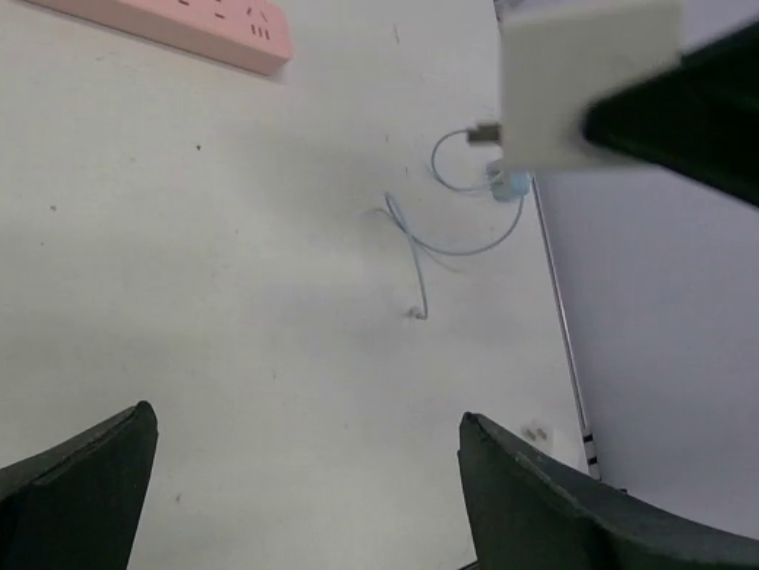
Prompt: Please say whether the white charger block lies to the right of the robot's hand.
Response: Yes

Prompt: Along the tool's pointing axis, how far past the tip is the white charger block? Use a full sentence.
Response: Along the gripper's pointing direction, the white charger block lies ahead of the fingertips by 118 millimetres.

